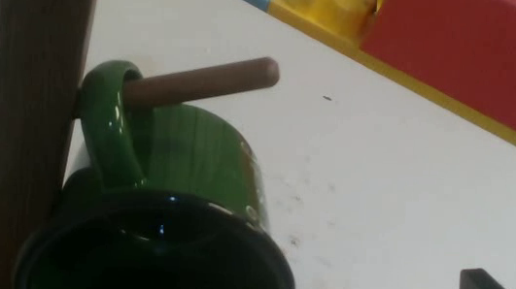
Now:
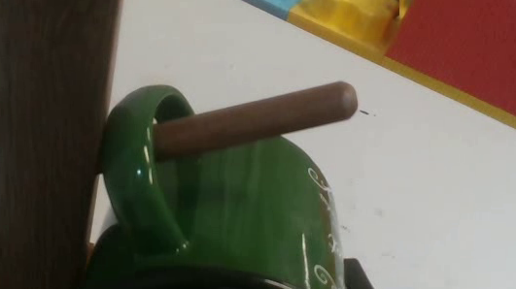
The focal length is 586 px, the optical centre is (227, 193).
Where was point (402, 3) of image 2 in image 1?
out of view
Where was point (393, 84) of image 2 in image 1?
[357, 75]
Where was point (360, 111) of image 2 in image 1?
[323, 97]
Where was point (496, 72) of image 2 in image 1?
[460, 70]
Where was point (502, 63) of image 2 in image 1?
[467, 62]
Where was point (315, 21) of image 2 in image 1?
[294, 12]
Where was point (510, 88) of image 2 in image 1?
[473, 86]
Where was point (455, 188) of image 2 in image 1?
[403, 171]
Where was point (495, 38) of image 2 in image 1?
[461, 37]
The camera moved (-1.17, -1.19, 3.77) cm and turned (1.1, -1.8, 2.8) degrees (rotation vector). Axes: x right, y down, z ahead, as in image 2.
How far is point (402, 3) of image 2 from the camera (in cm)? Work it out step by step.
Match in image 1: out of view, so can't triangulate
Depth by eye ≈ 92.3 cm
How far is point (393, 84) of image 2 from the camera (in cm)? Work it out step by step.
Match in image 1: (357, 75)
Lens distortion: small
Without the rotation = (357, 75) rotated by (-1.1, 1.8, -2.8) degrees = (370, 79)
Disparity in x = 370 − 393 = -23 px
Pixels from centre = 370 − 227 = 143 px
Depth = (focal length × move right − pixels from centre × move ahead) ÷ disparity = (586 × (-1.17) − 143 × 3.77) ÷ (-23) = (-685.62 − 539.11) ÷ (-23) = -1224.73 ÷ (-23) = 53.2 cm
